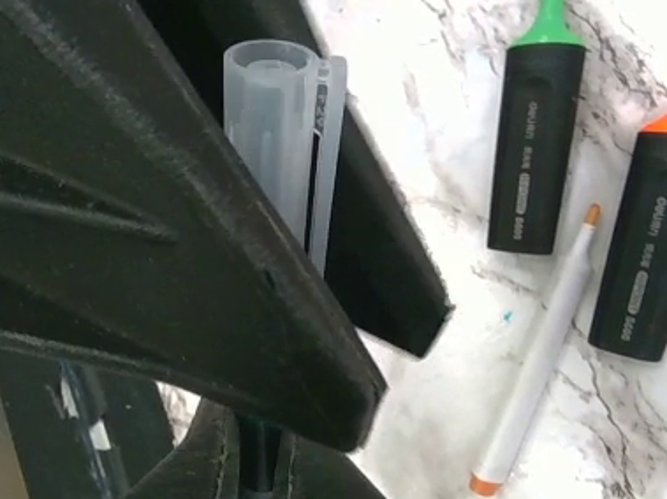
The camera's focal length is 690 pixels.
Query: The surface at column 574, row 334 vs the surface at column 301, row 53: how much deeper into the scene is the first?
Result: approximately 15.3cm
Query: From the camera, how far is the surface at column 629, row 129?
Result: approximately 24.8cm
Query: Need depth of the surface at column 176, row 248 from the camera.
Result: approximately 8.2cm
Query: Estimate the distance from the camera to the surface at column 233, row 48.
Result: approximately 9.4cm
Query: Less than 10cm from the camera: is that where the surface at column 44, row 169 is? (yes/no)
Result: yes
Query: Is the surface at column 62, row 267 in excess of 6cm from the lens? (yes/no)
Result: yes
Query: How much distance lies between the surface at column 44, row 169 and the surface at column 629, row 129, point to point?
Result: approximately 21.6cm
